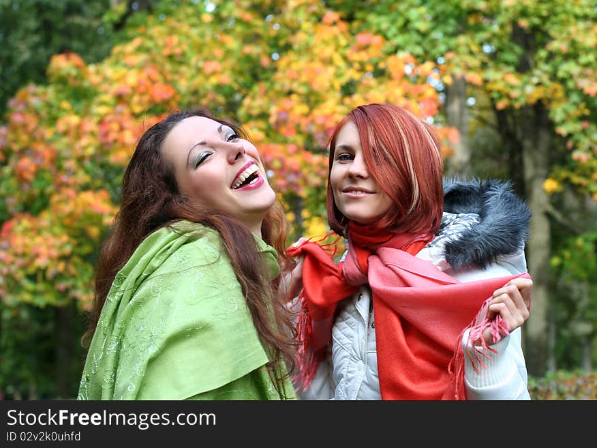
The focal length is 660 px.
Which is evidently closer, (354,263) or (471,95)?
(354,263)

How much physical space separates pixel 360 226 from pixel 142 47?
16.5 ft

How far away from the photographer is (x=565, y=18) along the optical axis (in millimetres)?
6400

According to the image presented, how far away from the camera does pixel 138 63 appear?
599cm

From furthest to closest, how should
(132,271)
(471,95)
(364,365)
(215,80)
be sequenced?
(471,95) > (215,80) > (364,365) > (132,271)

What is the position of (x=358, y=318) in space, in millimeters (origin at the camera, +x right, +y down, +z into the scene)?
(200, 311, 2172)

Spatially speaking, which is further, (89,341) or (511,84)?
(511,84)

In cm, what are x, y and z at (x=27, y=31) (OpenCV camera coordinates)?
(-395, -282, 958)

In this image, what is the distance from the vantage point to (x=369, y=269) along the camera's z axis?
208 cm

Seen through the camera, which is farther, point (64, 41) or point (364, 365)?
point (64, 41)

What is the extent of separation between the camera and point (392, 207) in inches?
82.0

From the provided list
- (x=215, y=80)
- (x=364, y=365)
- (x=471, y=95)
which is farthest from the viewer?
(x=471, y=95)

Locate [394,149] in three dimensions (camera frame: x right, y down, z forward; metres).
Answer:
(0.30, -0.23, 2.07)

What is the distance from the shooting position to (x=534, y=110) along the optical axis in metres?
8.75

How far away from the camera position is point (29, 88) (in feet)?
22.6

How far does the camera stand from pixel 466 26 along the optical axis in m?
6.59

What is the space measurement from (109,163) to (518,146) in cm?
607

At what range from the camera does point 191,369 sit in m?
1.57

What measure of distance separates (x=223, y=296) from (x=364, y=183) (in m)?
0.65

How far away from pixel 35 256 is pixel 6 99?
4.42 m

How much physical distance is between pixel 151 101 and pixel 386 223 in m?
4.35

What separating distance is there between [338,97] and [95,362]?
3.90 m

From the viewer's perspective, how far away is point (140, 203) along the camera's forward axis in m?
2.07
